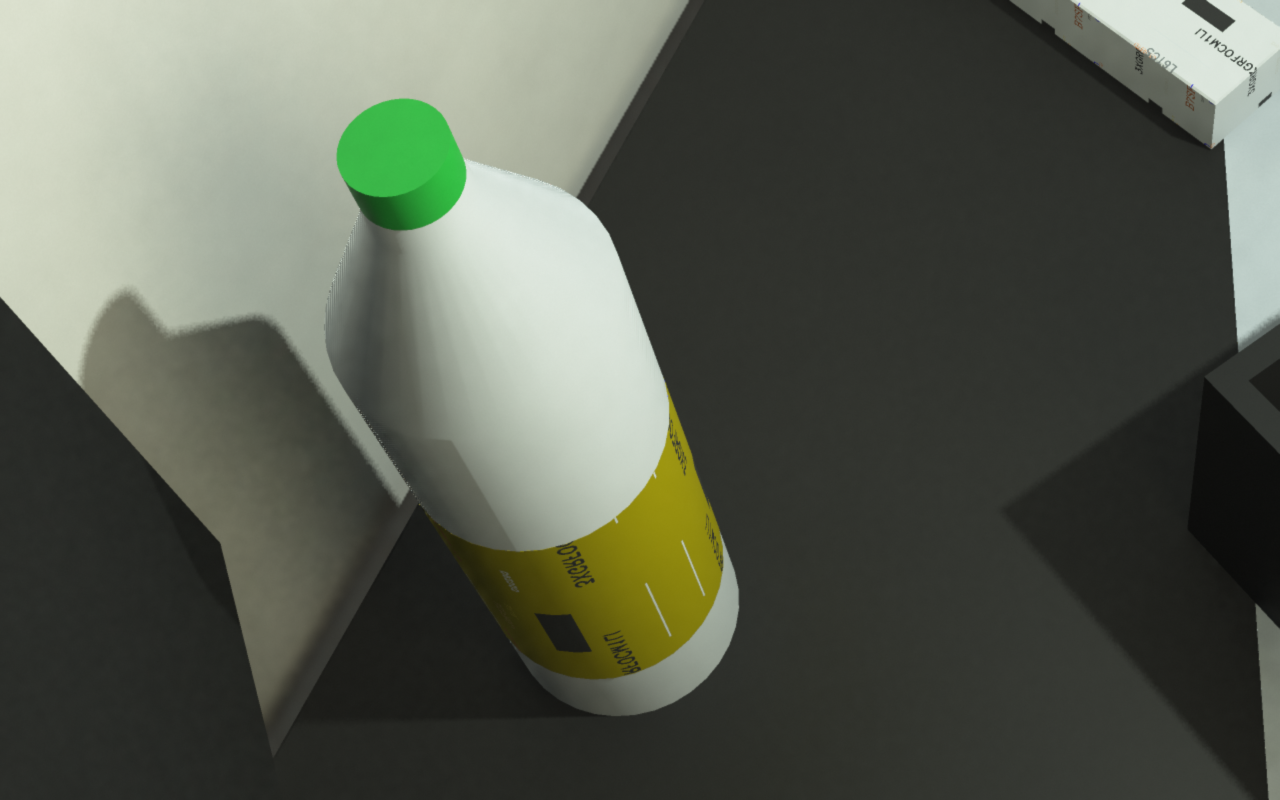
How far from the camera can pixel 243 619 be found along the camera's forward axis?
77.9 cm

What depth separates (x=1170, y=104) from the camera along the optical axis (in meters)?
0.843

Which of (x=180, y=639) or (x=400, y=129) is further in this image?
(x=180, y=639)

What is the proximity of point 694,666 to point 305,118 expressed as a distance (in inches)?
9.51

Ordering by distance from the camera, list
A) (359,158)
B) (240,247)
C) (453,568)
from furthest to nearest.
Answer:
(453,568), (240,247), (359,158)

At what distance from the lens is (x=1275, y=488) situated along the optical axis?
2.194 feet

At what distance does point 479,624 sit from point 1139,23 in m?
0.357

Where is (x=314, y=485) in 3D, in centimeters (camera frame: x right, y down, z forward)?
(-12.4, 3.3, 79.4)

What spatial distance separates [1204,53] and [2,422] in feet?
1.656

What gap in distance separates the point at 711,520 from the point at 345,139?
0.250 m

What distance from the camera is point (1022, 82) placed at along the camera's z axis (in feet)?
2.870

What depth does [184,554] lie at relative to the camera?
67.2 cm

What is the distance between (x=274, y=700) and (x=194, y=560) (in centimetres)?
15.5

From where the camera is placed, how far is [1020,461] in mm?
795

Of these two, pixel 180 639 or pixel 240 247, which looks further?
pixel 240 247

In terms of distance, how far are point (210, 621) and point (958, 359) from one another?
1.034ft

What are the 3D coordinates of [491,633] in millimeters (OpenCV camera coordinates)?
(-57, 90, 802)

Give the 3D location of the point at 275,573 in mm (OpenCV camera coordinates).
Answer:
(-138, 66, 789)

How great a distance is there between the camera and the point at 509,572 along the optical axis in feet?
2.166

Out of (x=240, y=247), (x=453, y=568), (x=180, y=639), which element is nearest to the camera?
(x=180, y=639)

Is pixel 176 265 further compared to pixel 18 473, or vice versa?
pixel 176 265

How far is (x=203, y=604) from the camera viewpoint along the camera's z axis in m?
0.672

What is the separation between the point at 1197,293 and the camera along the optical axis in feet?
2.671
